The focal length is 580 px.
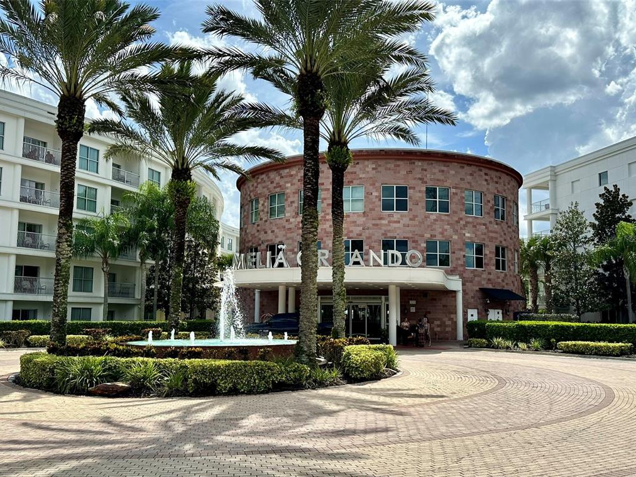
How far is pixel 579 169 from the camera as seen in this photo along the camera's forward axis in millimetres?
52344

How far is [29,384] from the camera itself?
14281mm

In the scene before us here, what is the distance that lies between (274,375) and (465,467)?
6.97m

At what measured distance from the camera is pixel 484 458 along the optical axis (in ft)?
25.6

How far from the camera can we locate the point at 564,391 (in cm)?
1380

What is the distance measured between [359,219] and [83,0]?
21.3 m

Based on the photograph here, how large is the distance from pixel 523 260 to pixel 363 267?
76.9 feet

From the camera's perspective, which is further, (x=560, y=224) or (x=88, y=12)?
(x=560, y=224)

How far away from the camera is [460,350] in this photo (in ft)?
90.5

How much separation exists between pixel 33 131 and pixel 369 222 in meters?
22.0

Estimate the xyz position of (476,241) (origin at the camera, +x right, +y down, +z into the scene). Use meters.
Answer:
(9.64, 0.15, 35.53)

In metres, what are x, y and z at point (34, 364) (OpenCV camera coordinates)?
(-6.87, 3.06, 14.11)

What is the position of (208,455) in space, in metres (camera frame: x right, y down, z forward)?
(-1.46, 2.90, 7.78)

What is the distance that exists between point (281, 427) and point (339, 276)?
1193 cm

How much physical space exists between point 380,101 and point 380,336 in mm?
14074

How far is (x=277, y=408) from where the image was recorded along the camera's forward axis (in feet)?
37.3

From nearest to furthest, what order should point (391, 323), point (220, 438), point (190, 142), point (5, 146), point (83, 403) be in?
1. point (220, 438)
2. point (83, 403)
3. point (190, 142)
4. point (391, 323)
5. point (5, 146)

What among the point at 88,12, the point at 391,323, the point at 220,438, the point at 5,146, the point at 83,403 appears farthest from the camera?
the point at 5,146

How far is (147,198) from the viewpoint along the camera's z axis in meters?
39.3

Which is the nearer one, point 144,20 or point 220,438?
point 220,438

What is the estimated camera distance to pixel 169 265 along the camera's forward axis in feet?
138

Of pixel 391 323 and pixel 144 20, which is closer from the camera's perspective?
pixel 144 20

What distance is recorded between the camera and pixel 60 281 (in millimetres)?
16422
